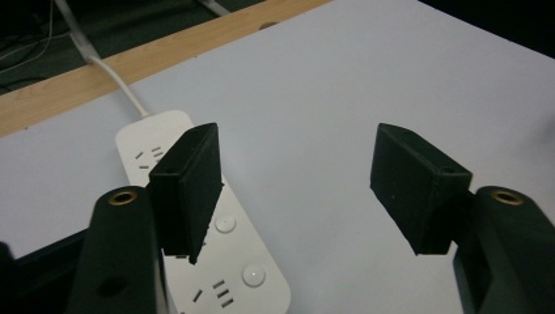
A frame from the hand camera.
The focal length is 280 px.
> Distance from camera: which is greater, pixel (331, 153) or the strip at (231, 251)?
Pixel (331, 153)
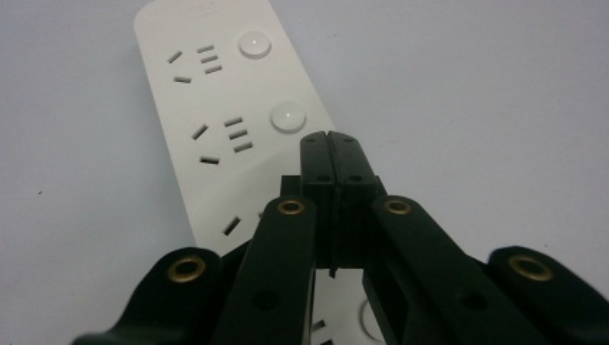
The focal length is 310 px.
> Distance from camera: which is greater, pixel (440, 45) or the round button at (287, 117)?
Pixel (440, 45)
